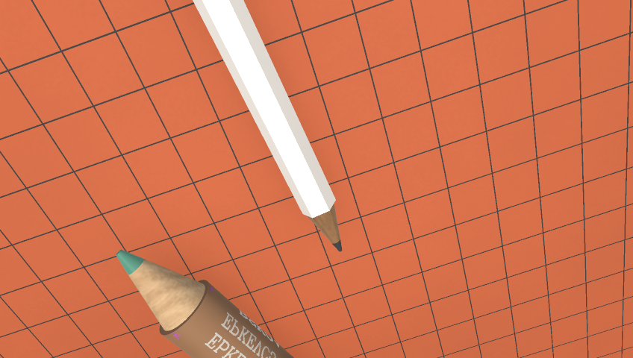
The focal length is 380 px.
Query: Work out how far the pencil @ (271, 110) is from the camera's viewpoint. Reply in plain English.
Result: From where the picture was taken, the pencil @ (271, 110) is about 81 mm away.
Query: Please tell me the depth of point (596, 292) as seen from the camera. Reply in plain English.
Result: Seen from the camera, point (596, 292) lies at a depth of 124 mm.
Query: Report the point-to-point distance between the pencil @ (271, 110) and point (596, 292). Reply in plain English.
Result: Straight-line distance, the pencil @ (271, 110) to point (596, 292): 121 mm.
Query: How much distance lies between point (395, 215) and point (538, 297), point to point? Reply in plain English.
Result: Measured point to point, point (395, 215) and point (538, 297) are 60 mm apart.
